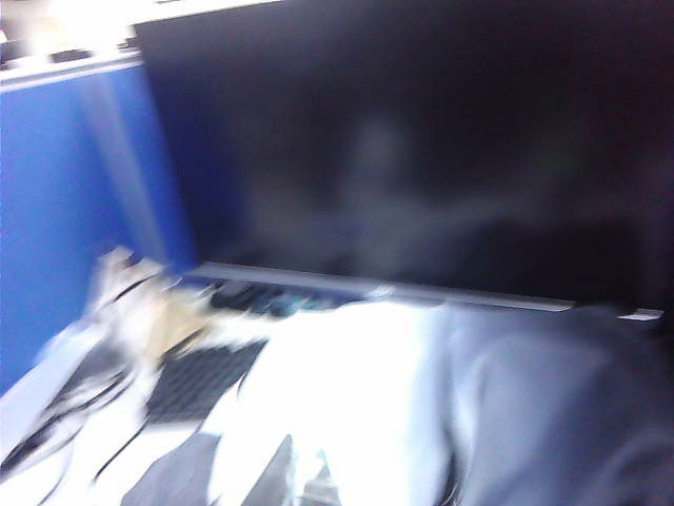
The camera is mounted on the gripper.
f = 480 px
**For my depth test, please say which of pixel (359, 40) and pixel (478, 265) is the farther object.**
pixel (478, 265)

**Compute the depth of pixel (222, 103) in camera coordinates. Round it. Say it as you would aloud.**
fifty-nine centimetres

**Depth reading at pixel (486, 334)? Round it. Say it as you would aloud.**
forty-eight centimetres

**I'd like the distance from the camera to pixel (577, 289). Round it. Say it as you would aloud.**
fifty-three centimetres

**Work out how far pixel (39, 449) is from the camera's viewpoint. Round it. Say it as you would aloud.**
sixty-four centimetres

